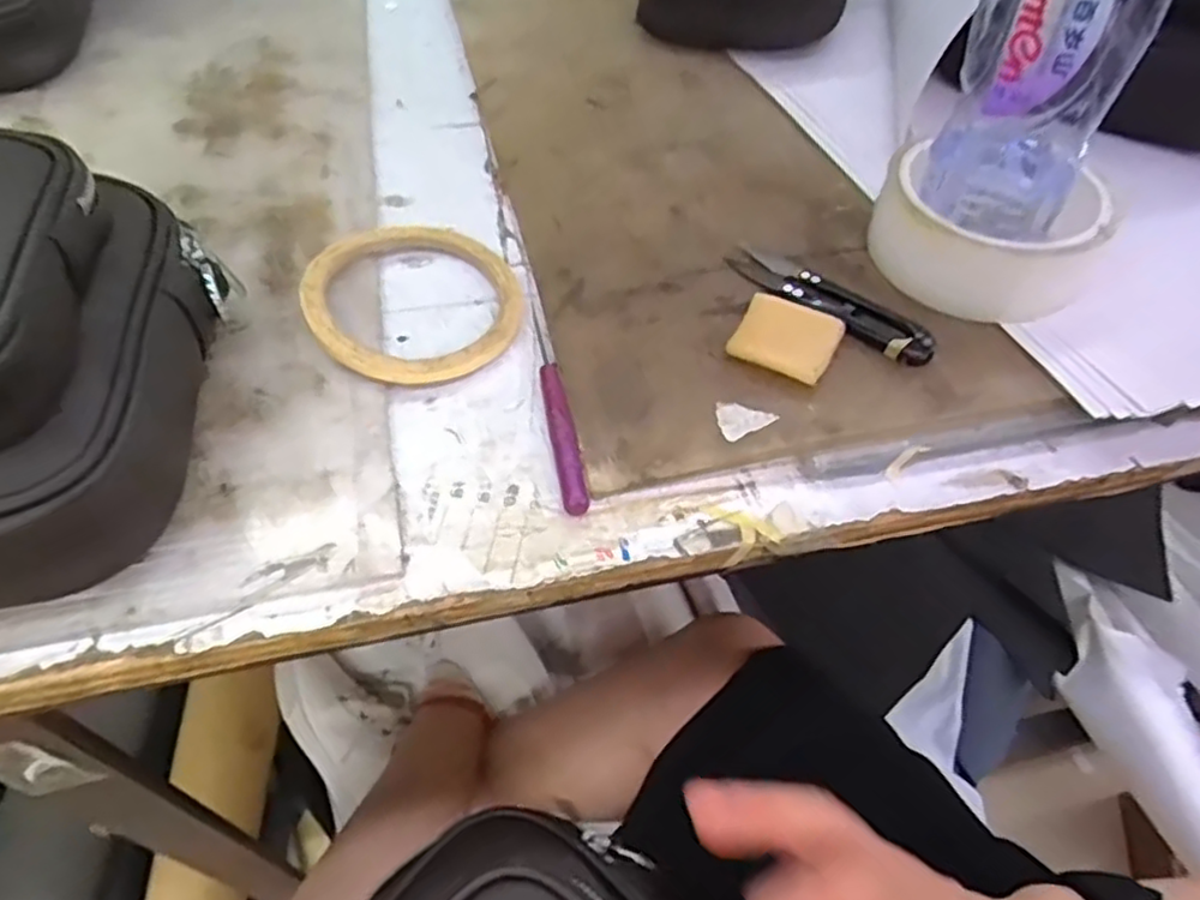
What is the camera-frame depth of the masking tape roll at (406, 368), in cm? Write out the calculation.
Edges: (300, 305), (526, 305)
Actual span across the line of sight ≈ 10.1 cm
Span in pixels = 526 - 300 = 226 px
Focal length ≈ 780 px
Distance from the camera = focal length * actual span / span in pixels = 780 * 10.1 / 226 = 34.9 cm
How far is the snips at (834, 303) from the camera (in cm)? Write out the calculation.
Edges: (728, 256), (931, 359)
Actual span across the line of sight ≈ 9.8 cm
Span in pixels = sqrt((931 - 728)^2 + (359 - 256)^2) = 228 px
Distance from the camera = focal length * actual span / span in pixels = 780 * 9.8 / 228 = 33.5 cm
